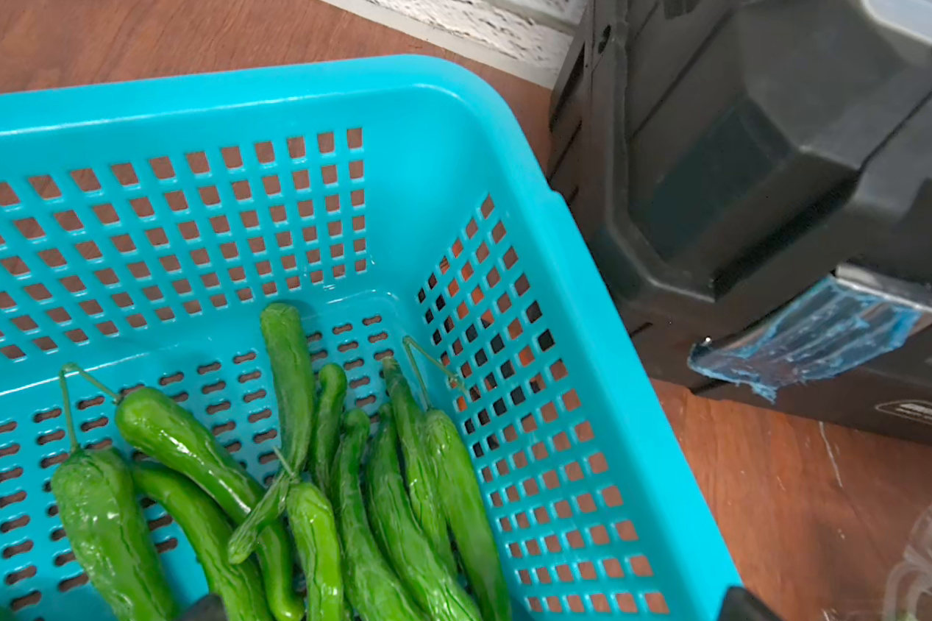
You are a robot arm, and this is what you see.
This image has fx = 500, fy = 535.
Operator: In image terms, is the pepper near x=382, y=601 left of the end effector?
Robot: yes
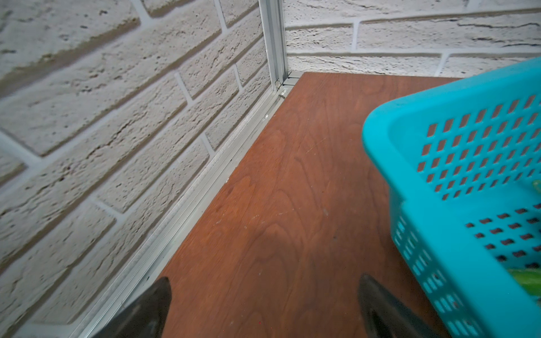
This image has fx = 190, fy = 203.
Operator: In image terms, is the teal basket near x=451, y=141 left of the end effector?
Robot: no
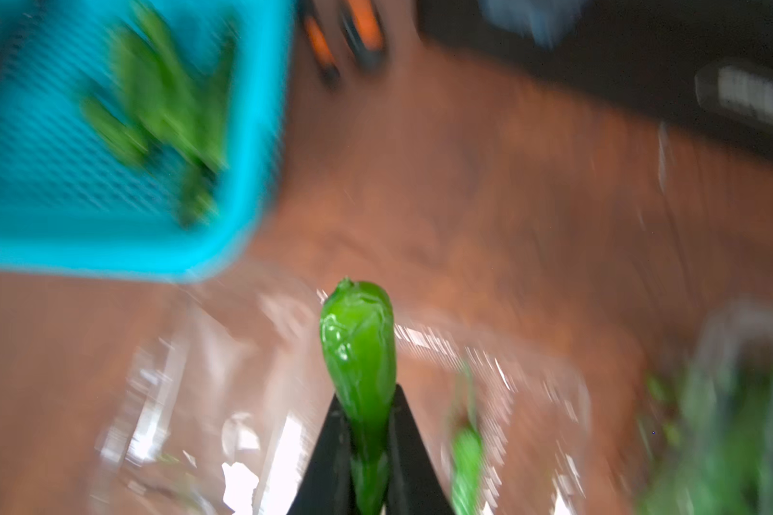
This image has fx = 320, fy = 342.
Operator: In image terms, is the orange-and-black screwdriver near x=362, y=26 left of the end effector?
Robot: yes
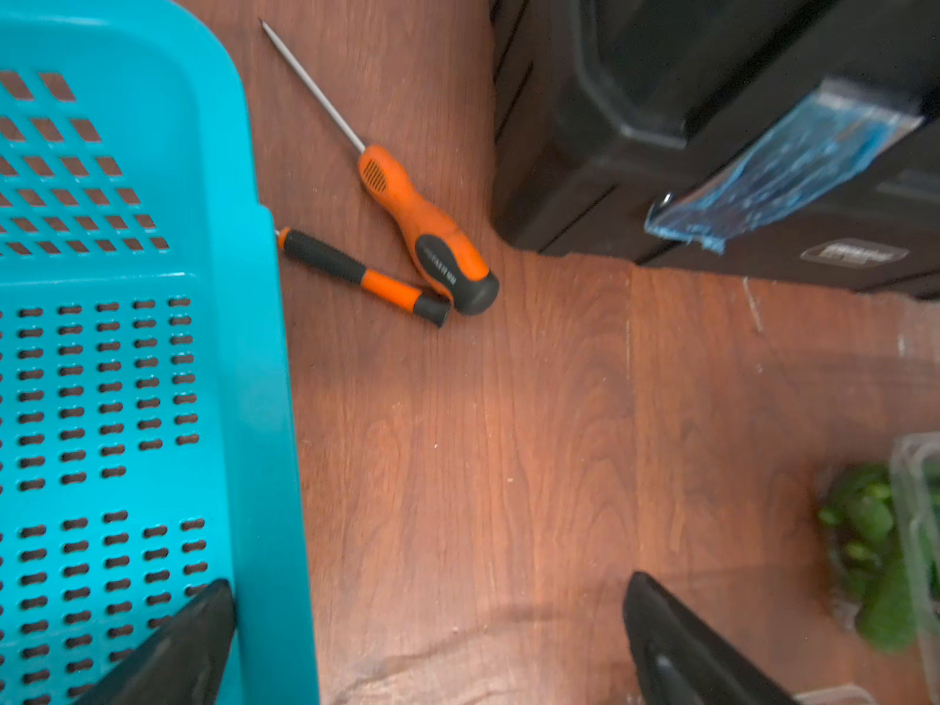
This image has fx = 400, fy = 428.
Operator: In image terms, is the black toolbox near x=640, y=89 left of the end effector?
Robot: no
